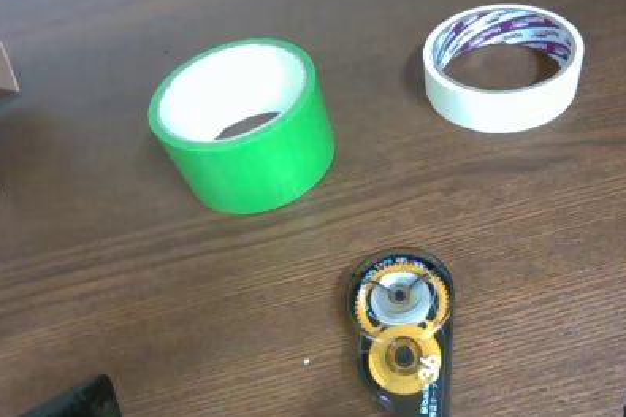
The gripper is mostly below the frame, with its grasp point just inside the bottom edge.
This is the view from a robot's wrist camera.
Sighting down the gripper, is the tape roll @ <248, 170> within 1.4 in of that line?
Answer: no
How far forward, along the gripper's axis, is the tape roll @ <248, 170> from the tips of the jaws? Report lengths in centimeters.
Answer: 16.8 cm
